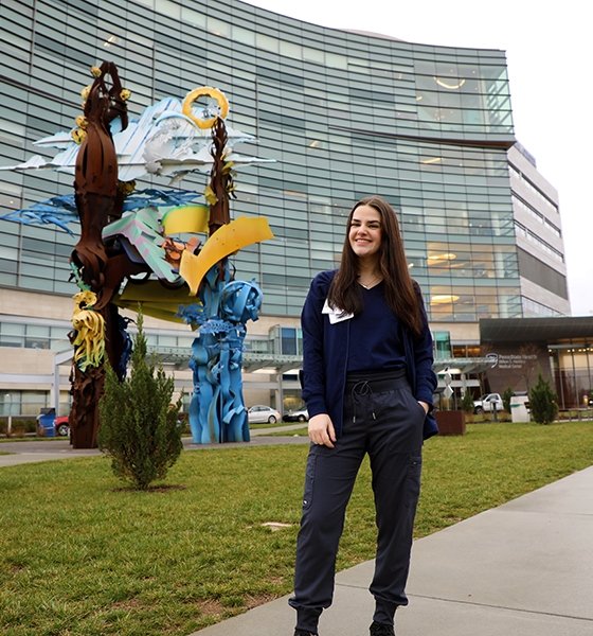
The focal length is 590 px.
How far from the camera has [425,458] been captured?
11367 millimetres

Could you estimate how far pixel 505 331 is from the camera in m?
47.5

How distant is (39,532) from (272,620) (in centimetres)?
329

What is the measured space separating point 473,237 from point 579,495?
180ft

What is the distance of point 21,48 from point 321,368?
47.9m

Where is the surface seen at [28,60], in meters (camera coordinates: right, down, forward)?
(-19.28, -18.44, 42.28)

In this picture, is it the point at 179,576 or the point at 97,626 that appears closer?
the point at 97,626

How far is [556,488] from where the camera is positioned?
296 inches

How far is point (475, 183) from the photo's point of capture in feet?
199

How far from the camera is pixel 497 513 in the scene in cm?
591

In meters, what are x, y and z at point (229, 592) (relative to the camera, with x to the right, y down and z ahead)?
(-0.41, 1.67, 3.59)

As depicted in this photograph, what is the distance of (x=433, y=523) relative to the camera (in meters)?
5.59

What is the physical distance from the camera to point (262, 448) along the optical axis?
1491 cm

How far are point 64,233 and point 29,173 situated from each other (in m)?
4.65

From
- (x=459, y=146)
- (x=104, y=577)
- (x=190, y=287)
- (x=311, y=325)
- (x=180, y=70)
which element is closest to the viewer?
(x=311, y=325)

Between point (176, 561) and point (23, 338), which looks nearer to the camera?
point (176, 561)

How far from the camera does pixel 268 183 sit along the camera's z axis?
174 feet

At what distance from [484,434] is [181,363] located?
23965mm

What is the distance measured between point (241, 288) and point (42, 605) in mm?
15608

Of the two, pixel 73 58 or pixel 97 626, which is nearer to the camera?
pixel 97 626

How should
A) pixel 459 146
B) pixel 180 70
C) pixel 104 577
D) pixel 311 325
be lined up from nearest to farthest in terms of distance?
pixel 311 325, pixel 104 577, pixel 180 70, pixel 459 146

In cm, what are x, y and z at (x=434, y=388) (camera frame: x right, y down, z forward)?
(69, 35, 294)

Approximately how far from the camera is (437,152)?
60625 millimetres
